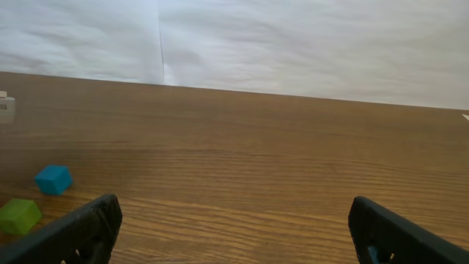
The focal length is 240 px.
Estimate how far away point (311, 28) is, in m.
0.537
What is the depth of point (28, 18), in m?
0.588
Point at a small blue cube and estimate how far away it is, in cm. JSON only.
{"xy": [53, 180], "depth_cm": 30.5}
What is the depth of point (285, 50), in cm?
57.1
